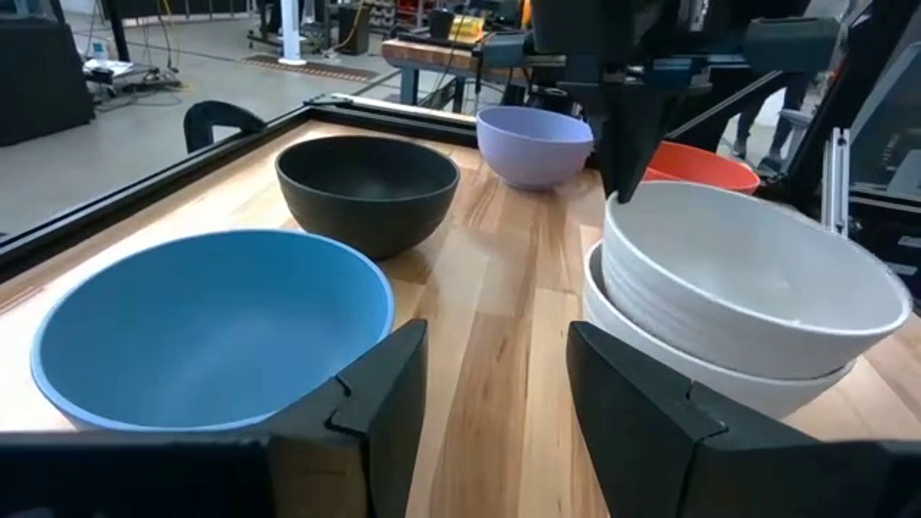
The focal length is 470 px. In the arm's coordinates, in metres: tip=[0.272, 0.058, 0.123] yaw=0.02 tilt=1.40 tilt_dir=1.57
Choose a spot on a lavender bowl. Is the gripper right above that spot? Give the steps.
Lavender bowl: at (536, 141)
Going straight down, the gripper lands: below the picture
Gap right in the picture ≈ 0.072 m
Gap up in the picture ≈ 0.420 m
Picture right, in the arm's axes = (cos(yaw), sin(yaw)) = (cos(0.02), sin(0.02)) = (1.000, 0.020)
Picture up, in the arm's axes = (-sin(yaw), cos(yaw)) = (-0.020, 1.000)
Move = gap right · picture right + gap up · picture up = 0.072 · (1.000, 0.020) + 0.420 · (-0.020, 1.000) = (0.064, 0.421) m
New position = tip + move = (0.272, 0.058) + (0.064, 0.421) = (0.336, 0.479) m
Length of the move = √(0.064² + 0.421²) = 0.426 m
Lined up (within 0.02 m)? 0.426 ≥ 0.02, so no
